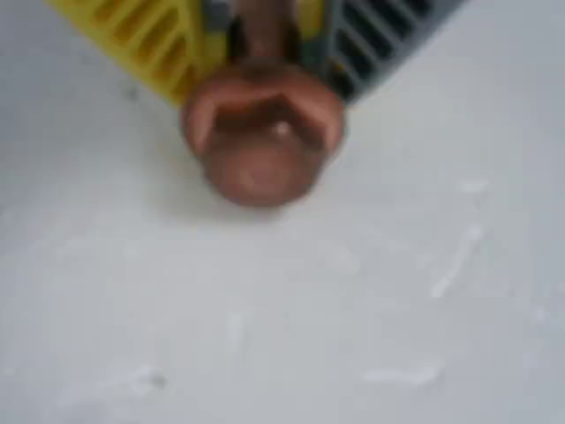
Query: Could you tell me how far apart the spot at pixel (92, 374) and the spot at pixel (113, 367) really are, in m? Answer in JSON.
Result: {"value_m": 0.009}
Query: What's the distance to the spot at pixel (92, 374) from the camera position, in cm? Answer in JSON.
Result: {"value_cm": 14.4}
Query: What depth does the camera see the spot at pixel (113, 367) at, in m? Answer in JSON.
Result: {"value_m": 0.143}
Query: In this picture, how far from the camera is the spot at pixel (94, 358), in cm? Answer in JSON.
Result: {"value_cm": 14.1}
